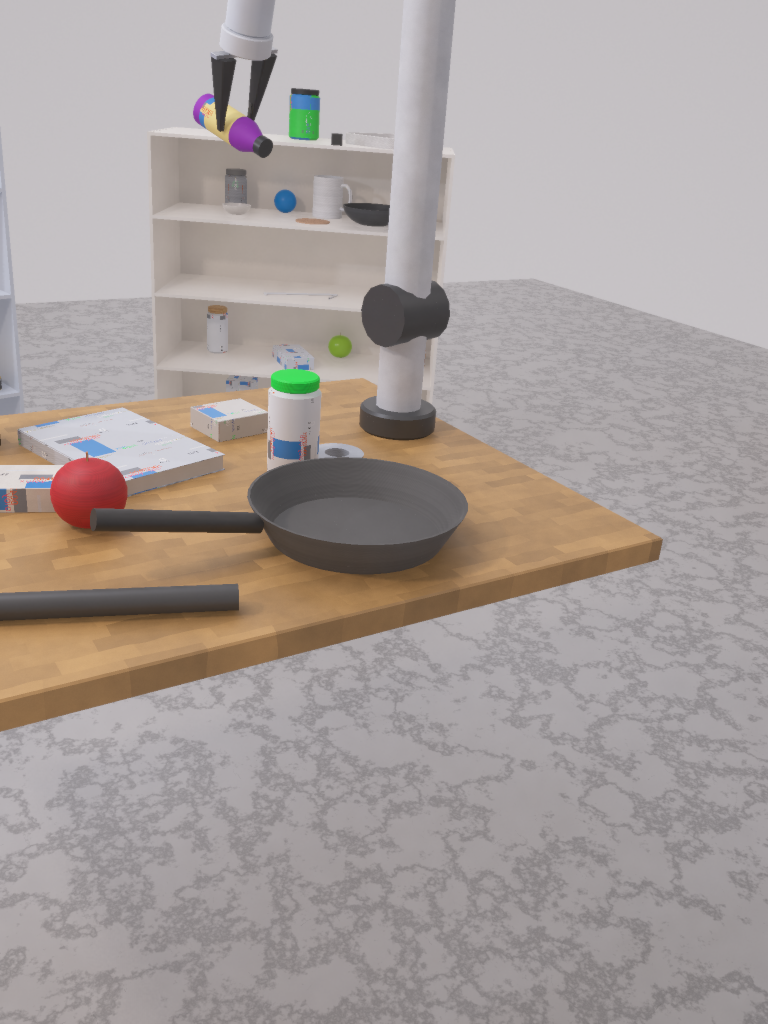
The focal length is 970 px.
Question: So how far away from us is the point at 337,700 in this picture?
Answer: roughly 211 cm

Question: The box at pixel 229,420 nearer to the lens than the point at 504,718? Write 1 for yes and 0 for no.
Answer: 1

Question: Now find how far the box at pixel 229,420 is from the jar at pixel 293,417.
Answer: roughly 18 cm

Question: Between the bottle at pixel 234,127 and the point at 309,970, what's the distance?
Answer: roughly 129 cm

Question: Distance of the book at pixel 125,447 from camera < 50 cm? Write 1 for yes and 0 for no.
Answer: 0

